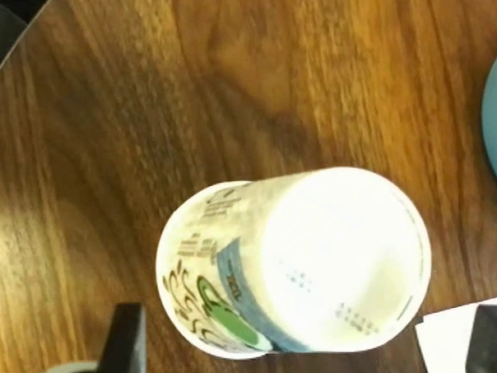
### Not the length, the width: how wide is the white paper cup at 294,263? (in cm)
My estimate is 5.7 cm.

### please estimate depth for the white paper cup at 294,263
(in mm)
Close to 188 mm.

